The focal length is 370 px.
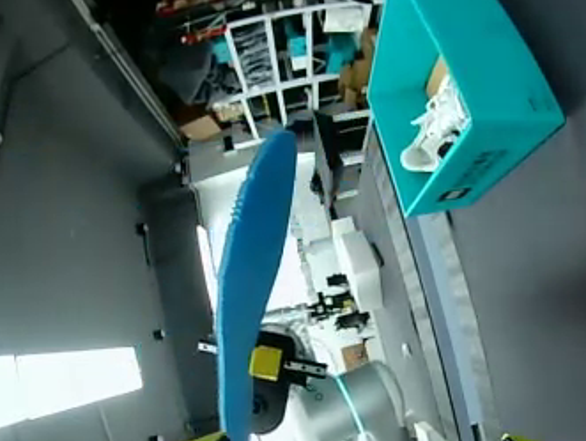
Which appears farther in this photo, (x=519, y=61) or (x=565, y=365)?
(x=565, y=365)

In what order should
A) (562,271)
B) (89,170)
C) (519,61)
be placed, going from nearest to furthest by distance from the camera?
(519,61) < (562,271) < (89,170)

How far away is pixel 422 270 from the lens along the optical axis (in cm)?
122.1

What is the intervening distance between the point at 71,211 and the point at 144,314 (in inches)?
67.91

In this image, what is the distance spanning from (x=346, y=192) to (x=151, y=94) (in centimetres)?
271.0

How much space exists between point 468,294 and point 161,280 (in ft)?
16.025

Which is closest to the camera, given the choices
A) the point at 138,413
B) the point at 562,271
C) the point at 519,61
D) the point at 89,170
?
the point at 519,61

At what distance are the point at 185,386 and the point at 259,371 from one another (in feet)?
16.638

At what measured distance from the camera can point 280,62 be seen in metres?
3.893

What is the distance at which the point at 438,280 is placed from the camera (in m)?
1.181

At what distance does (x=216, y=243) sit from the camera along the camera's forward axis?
520.5 centimetres

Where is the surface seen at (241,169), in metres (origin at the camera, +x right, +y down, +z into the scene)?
(-0.735, -0.739, 5.238)

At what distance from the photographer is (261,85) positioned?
13.053 ft

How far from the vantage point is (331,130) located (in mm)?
3666

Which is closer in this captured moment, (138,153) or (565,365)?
(565,365)

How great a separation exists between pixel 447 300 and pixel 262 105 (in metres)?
4.056

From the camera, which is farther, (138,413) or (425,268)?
(138,413)

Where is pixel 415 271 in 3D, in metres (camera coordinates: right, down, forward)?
(0.433, 0.177, 1.263)

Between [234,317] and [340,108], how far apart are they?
487.3 centimetres

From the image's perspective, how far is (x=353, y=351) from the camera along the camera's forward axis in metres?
4.346

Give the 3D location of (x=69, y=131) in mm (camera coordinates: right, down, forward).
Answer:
(-2519, -1117, 3577)

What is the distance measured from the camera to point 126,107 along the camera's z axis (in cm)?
380.1

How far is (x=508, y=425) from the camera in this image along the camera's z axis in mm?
628
